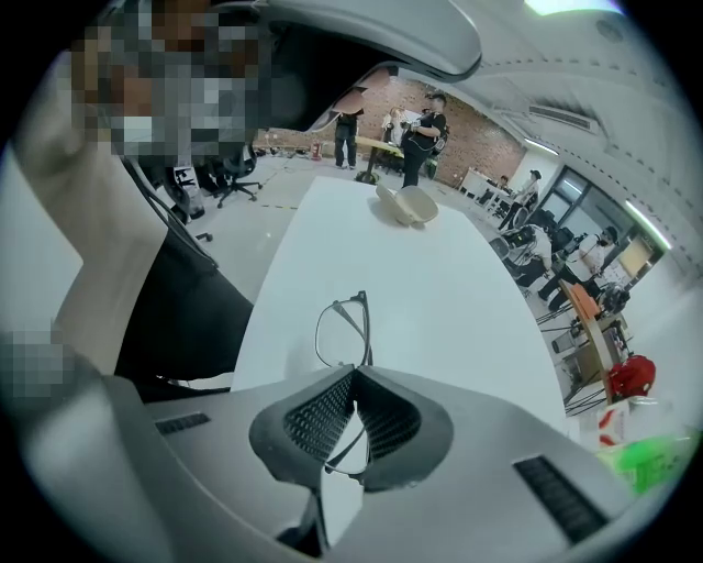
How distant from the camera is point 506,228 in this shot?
299.8cm

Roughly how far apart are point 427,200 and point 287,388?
48.9 centimetres

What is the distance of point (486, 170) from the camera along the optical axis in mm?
3483

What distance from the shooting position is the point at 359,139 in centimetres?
190.0

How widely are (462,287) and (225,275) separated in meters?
1.390

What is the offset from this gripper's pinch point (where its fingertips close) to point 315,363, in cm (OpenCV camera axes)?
(-3.6, 3.1, 6.1)

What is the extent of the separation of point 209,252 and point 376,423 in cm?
167.7

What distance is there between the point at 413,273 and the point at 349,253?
0.386ft

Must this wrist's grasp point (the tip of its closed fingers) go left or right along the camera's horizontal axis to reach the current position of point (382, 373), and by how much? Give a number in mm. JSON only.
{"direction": "right", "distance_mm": 23}

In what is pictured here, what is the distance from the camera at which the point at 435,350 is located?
204 mm

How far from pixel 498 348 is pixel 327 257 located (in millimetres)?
328

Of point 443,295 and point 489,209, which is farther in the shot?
point 489,209

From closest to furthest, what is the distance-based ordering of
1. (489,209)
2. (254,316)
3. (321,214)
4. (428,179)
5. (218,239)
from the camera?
(254,316), (321,214), (218,239), (489,209), (428,179)

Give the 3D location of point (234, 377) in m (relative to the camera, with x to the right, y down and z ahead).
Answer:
(-0.126, 0.096, 0.138)

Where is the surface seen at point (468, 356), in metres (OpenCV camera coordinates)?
(0.164, 0.103, 0.205)

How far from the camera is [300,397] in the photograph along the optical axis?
0.065 meters

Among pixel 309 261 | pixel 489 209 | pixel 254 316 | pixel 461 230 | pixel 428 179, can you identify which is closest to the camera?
pixel 254 316

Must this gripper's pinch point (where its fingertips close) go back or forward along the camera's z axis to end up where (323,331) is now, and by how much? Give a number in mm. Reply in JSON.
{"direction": "forward", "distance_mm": 85}

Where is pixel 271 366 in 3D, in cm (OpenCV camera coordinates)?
(-8.9, 8.6, 15.6)

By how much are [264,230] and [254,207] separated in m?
0.525

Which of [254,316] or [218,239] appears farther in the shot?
[218,239]

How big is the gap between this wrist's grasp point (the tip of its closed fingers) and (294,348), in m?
0.092

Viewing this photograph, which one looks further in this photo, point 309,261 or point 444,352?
point 309,261

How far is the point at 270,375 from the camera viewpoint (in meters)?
0.150

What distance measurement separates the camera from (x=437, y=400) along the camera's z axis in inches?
2.40

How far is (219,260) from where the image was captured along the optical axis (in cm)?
110.8

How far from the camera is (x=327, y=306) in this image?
0.703 feet
